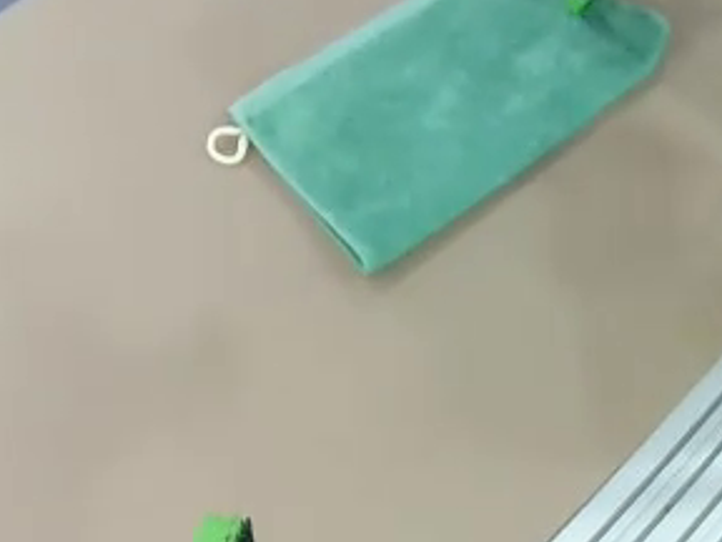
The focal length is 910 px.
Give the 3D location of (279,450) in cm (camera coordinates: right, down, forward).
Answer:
(-5.8, 12.2, 61.5)

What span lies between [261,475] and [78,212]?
0.775 ft

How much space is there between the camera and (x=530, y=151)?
69.4 cm

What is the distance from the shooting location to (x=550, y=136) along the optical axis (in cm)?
69.9

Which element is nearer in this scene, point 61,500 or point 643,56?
point 61,500

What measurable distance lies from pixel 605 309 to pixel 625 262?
0.04m

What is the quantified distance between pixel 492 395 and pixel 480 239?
0.387ft

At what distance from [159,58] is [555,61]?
0.32 metres

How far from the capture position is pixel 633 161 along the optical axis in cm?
70.6

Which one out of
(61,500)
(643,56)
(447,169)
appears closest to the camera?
(61,500)

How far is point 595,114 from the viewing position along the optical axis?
0.71 metres

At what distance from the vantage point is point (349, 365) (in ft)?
2.09

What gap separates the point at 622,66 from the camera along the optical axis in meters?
0.73

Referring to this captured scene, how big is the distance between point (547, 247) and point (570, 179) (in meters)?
0.06

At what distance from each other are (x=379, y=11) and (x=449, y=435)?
0.35 m

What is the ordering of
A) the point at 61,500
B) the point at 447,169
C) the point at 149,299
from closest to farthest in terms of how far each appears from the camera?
the point at 61,500 → the point at 149,299 → the point at 447,169

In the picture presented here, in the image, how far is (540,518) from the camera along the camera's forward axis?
610mm

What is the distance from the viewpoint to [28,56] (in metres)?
0.70

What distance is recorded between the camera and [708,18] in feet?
2.49

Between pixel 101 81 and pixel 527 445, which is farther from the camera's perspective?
pixel 101 81

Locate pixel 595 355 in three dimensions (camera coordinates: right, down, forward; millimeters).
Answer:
(171, 62, 652)

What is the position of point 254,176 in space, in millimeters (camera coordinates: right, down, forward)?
(-81, -70, 679)

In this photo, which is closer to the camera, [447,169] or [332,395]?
[332,395]
